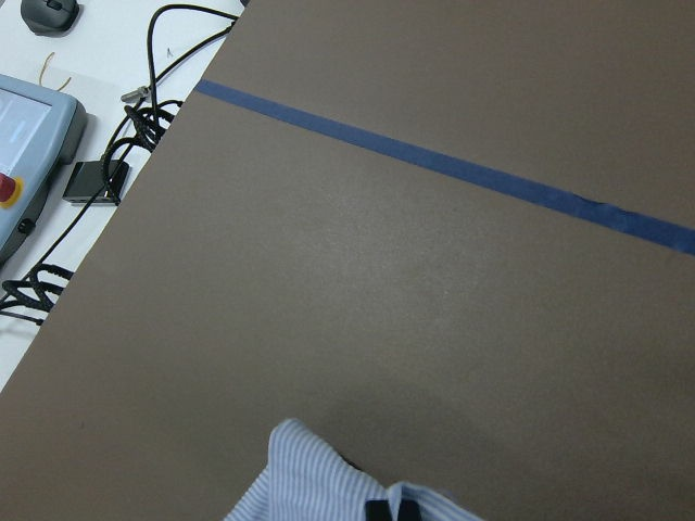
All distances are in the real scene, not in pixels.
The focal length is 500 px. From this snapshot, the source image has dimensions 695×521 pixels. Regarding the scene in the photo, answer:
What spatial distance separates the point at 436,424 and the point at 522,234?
3.53 inches

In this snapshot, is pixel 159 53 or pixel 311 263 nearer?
pixel 311 263

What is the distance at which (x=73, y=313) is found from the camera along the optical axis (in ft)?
1.05

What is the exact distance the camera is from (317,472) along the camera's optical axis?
0.620 ft

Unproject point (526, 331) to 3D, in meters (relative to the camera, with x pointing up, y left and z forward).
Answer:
(-0.030, -0.072, 0.205)

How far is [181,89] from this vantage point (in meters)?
0.53

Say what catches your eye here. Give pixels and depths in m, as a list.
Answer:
- striped cloth (316, 478): 0.189 m

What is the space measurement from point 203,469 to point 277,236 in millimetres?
123

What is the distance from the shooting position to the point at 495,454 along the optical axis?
0.19 meters

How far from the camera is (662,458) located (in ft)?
0.56

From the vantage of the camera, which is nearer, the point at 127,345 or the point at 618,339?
the point at 618,339

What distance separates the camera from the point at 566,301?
203mm

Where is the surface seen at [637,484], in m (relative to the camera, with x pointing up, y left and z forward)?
(-0.078, -0.099, 0.172)

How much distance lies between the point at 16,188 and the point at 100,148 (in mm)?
94

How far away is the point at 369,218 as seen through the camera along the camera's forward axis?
0.26m

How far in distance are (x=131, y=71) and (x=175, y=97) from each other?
0.318 feet

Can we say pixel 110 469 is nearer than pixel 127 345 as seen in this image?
Yes

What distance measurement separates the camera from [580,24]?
0.812 ft
